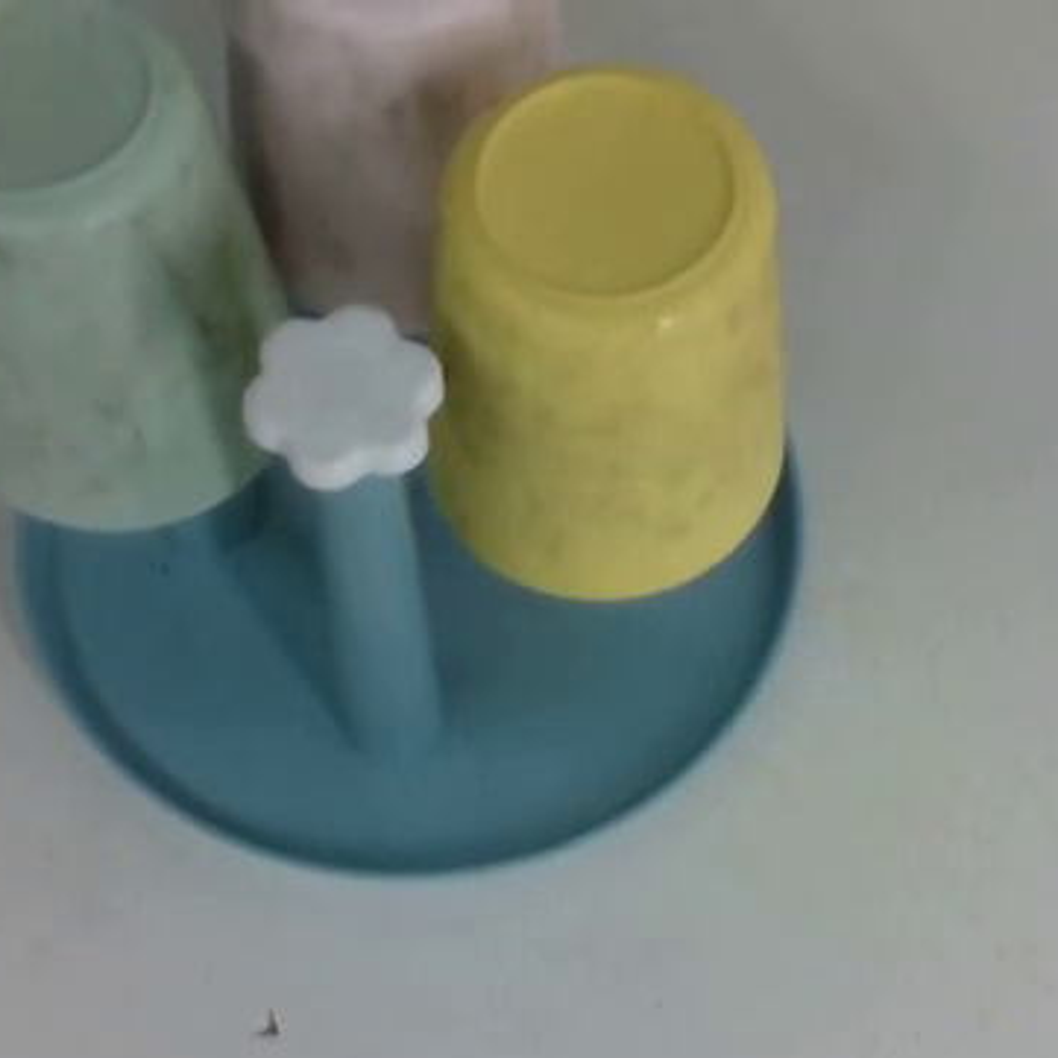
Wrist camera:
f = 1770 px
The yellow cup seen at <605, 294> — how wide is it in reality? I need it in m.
Approximately 0.06 metres.

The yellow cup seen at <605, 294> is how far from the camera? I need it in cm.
Approximately 29 centimetres.

